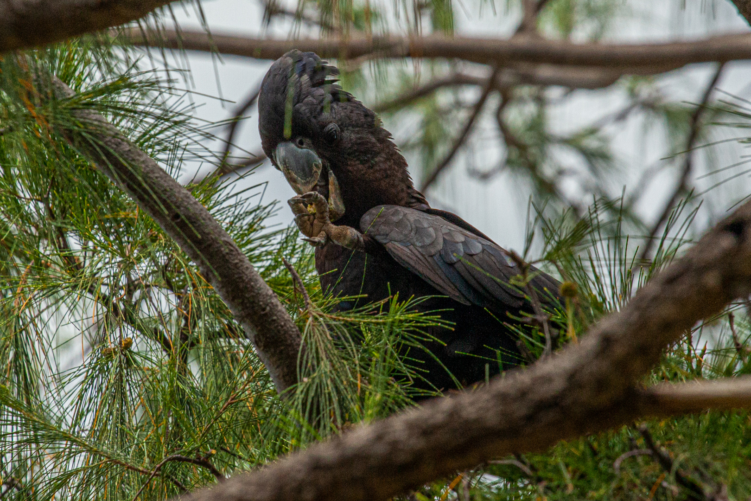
Operator: How far does the black cockatoo lie from the point of view of this shot (cm)? A rough figure will do.
Robot: The camera is 98 cm from the black cockatoo.
Operator: What's the z-distance of the spot at pixel 417,256 from the camera (cm)? A rough figure will do.
Robot: Close to 95 cm.
Operator: Give me the direct distance from the black cockatoo at 387,224 to the spot at pixel 357,124. Measure in cm. A rough figure will do.
Robot: About 14 cm, straight-line.
Operator: Where along the depth axis is the spot at pixel 750,397, counting from the camera (cm)? A rough figure will do.
Robot: That's 57 cm.
Operator: In this image, which is closer: the spot at pixel 357,124 or the spot at pixel 125,401?
Robot: The nearer one is the spot at pixel 125,401.
Operator: Distance of the spot at pixel 125,401 relative to the spot at pixel 750,397 (cm)? A rough figure will do.
Robot: It's about 50 cm.
